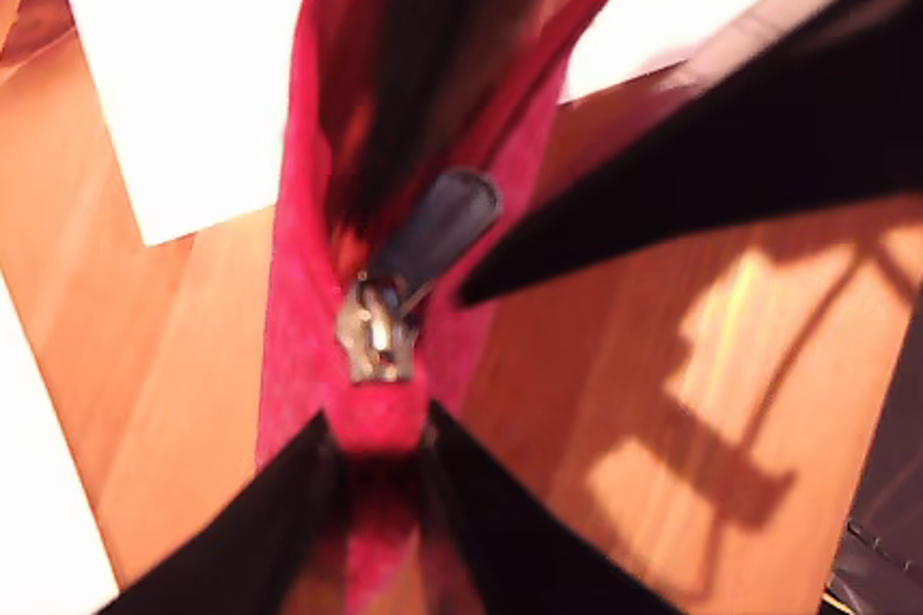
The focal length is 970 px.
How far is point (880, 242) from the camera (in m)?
0.311
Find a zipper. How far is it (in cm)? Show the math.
Location: (458, 208)
Edges: (352, 381), (469, 170)
Apparent span = √((469 − 352)² + (381 − 170)²) = 241 px
Physical span ≈ 3.1 cm
Depth = focal length × physical span / apparent span = 970 × 3.1 / 241 = 12.5 cm
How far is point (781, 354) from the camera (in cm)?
31.1
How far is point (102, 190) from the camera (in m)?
0.343
